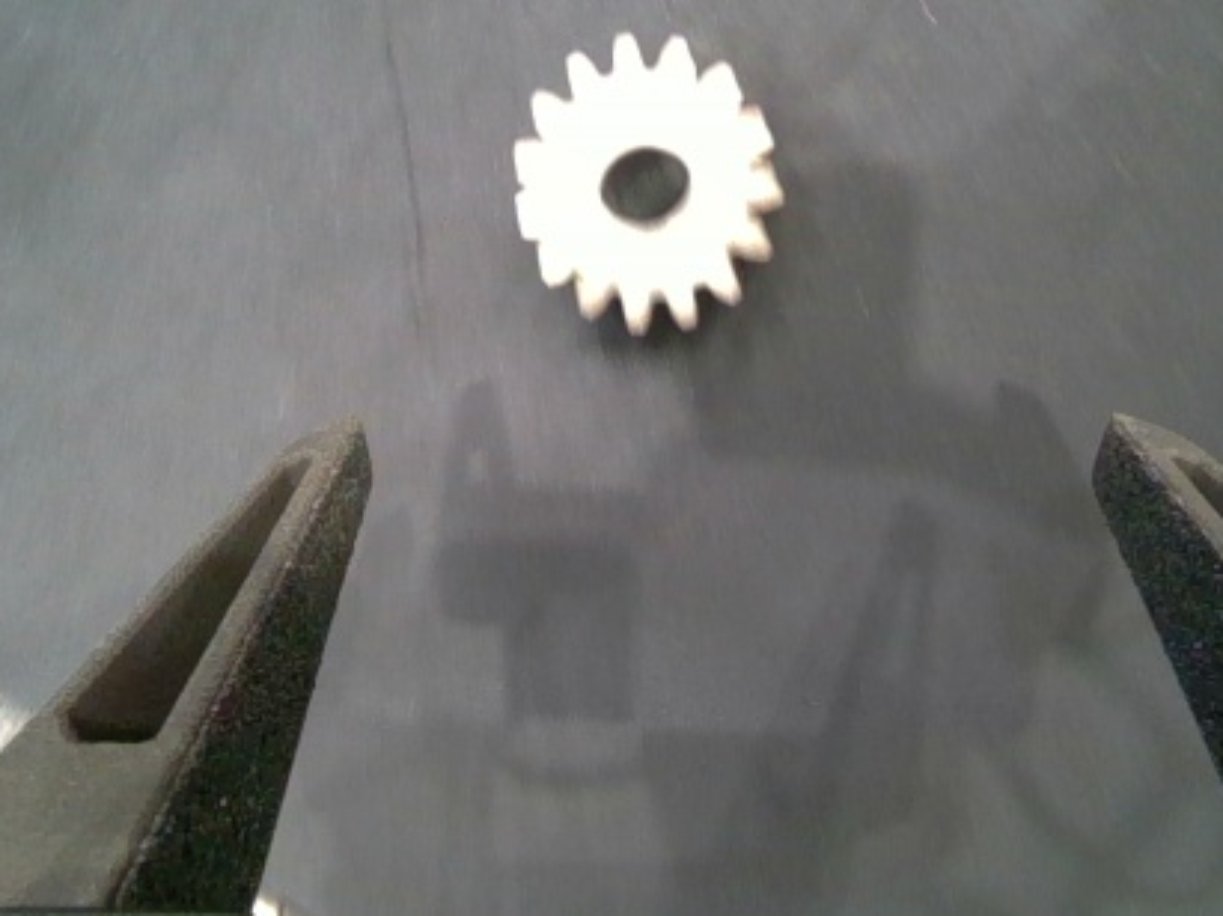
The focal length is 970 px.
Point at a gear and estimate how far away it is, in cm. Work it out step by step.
Location: (647, 176)
Edges: (528, 240), (765, 129)
Apparent size = √((765 - 528)² + (240 - 129)²) = 262 px
Physical size ≈ 4.3 cm
Depth = focal length · physical size / apparent size = 970 · 4.3 / 262 = 15.9 cm
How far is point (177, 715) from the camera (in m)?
0.08
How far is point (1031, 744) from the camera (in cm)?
19.2
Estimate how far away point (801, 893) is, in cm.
20.9
